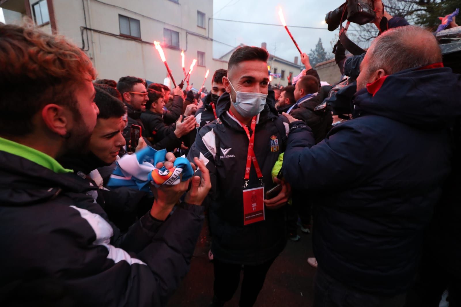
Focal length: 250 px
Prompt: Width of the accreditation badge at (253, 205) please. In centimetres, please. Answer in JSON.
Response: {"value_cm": 9.6}

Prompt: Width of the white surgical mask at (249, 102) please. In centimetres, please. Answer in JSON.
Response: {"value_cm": 17.0}

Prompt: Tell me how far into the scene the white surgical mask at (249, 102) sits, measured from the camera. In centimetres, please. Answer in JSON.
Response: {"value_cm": 125.5}

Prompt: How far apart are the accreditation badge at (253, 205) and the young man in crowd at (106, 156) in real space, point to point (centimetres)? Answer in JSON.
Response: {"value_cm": 67.2}

